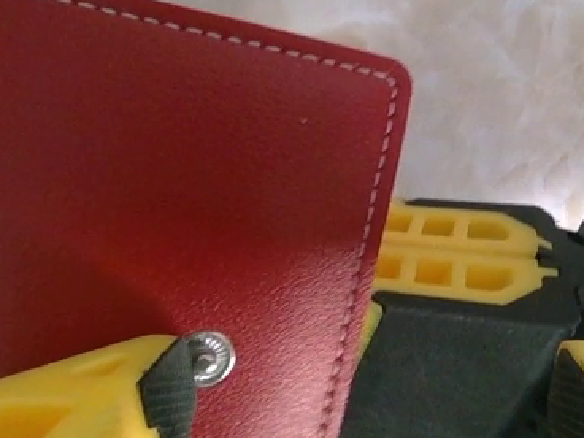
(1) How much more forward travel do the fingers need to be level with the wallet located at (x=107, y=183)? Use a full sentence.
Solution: The axial distance from the jaws to the wallet located at (x=107, y=183) is 1.1cm.
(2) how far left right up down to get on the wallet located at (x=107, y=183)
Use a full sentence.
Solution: Relative to where the gripper currently aims, the wallet located at (x=107, y=183) lies 3.9cm to the left and 2.5cm up.
